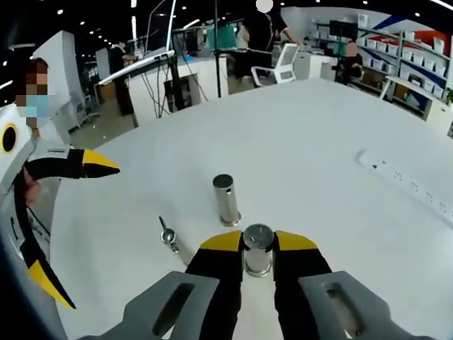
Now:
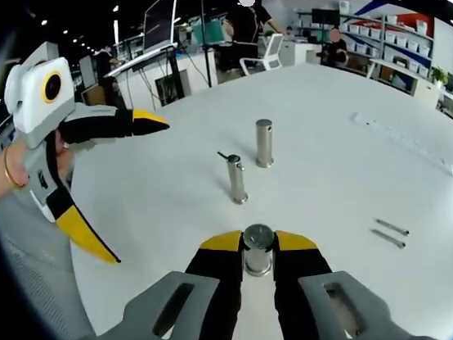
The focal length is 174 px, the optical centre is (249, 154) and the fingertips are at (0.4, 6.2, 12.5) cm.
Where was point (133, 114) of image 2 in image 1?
[84, 157]
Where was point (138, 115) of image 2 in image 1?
[88, 159]
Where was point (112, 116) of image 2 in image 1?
[64, 159]
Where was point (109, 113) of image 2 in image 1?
[62, 155]
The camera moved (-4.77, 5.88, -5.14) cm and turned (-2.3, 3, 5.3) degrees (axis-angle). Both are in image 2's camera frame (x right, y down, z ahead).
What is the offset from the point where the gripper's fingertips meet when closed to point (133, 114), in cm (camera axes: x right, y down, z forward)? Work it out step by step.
In image 1: (84, 157)
Lens distortion: too large to triangulate
Depth by eye ≈ 15.8 cm
Right of the camera ≈ -12.8 cm
Down from the camera ≈ -4.5 cm
Offset = (right, down, depth) - fingertips = (-12.8, -4.5, 15.8) - (0.4, 6.2, 12.5) = (-13.2, -10.7, 3.3) cm
Is that point where the fingertips would close? no
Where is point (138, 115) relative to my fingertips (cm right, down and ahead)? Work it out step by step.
In image 1: (88, 159)
Lens distortion: too large to triangulate
Depth by eye ≈ 16.1 cm
Right of the camera ≈ -12.3 cm
Down from the camera ≈ -4.4 cm
Offset = (right, down, depth) - fingertips = (-12.3, -4.4, 16.1) - (0.4, 6.2, 12.5) = (-12.7, -10.6, 3.6) cm
Is that point where the fingertips would close? no
